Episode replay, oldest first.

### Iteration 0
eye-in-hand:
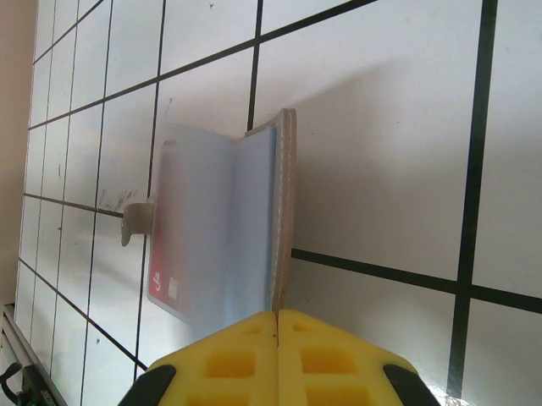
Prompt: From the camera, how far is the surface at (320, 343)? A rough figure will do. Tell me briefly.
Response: Roughly 71 millimetres from the viewpoint.

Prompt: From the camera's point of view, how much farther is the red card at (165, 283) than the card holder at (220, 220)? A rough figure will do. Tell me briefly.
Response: Looks like 39 millimetres.


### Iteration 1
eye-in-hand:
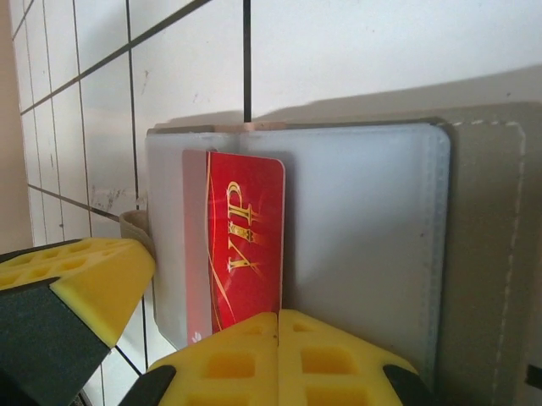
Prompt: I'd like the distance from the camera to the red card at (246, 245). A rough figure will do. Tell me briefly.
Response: I'd say 97 millimetres.

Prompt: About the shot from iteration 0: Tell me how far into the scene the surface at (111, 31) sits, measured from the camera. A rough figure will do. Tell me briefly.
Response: Maybe 297 millimetres.

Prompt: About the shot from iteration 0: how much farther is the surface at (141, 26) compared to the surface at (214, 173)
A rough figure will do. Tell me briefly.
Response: About 100 millimetres.

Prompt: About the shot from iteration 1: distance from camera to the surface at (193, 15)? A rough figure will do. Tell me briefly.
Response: 132 millimetres from the camera.

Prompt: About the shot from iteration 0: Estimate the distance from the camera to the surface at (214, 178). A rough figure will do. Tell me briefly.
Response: Estimated at 155 millimetres.

